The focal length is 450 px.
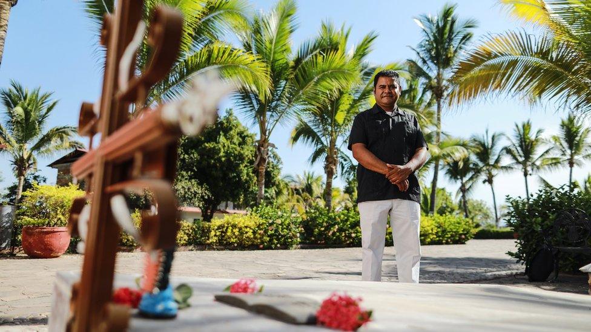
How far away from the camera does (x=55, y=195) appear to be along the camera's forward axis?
897 cm

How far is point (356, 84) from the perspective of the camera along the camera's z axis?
1630 cm

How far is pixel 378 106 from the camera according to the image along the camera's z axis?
361cm

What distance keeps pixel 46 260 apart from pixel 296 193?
3006cm

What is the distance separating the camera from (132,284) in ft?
4.00

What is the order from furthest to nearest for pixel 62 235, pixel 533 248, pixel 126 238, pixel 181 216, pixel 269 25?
pixel 269 25 > pixel 126 238 > pixel 62 235 > pixel 533 248 > pixel 181 216

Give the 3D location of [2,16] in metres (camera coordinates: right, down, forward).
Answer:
(-3.89, -1.99, 5.94)

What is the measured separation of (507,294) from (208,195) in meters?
19.7

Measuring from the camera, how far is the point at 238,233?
12.1 meters

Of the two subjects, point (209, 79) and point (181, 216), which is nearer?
point (209, 79)

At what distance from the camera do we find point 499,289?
206cm

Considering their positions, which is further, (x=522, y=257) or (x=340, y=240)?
(x=340, y=240)

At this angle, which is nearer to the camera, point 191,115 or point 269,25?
point 191,115

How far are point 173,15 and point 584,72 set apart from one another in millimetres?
8661

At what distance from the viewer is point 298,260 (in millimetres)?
8977

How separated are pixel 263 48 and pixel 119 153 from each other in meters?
13.4

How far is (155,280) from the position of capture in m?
0.88

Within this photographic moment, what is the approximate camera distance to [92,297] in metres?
0.80

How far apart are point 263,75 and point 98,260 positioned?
1017 cm

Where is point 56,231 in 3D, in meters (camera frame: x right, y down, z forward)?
(-4.45, 1.21, 8.31)

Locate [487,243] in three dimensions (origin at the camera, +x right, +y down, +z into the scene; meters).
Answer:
(8.74, 3.53, 20.36)

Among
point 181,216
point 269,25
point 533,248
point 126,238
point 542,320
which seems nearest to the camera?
point 181,216

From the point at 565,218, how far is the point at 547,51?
135 inches
